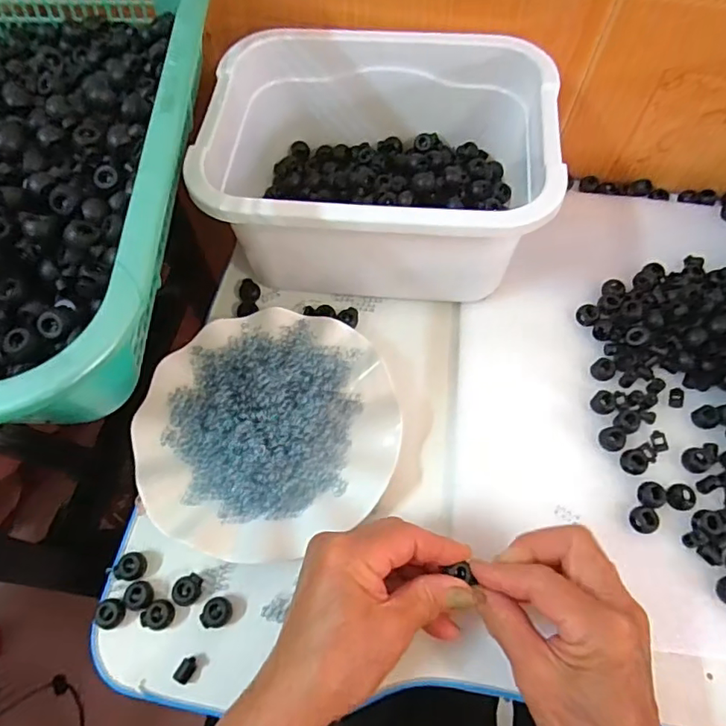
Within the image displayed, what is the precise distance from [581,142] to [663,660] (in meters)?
0.422

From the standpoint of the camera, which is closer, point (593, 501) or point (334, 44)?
point (593, 501)

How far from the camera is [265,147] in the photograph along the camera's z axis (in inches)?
18.82

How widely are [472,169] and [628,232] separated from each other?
0.514 feet

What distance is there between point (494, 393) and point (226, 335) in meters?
0.211

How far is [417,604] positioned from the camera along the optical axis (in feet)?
0.981

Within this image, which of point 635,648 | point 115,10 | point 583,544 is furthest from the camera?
point 115,10

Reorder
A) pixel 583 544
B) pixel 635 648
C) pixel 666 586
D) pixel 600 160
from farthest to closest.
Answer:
pixel 600 160 → pixel 666 586 → pixel 583 544 → pixel 635 648

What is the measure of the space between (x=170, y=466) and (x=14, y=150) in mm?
215

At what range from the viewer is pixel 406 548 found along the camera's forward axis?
0.298m

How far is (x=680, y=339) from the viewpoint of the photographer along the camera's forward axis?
412mm

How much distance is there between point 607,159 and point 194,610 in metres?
0.509

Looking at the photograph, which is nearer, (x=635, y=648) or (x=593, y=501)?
(x=635, y=648)

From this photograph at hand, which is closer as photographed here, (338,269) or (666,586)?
(666,586)

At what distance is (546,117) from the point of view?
0.380 m

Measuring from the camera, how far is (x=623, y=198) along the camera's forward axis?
506 millimetres

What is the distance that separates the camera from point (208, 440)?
376mm

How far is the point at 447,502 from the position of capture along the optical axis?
379 millimetres

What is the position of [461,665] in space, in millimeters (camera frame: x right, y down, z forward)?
(61, 188, 336)

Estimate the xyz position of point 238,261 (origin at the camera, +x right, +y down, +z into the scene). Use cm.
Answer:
(-10.6, -8.7, 46.3)

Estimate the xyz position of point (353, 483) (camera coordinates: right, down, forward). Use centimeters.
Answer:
(-0.6, 8.3, 37.4)

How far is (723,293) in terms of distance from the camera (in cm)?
42.5

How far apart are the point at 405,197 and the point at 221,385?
20.4cm
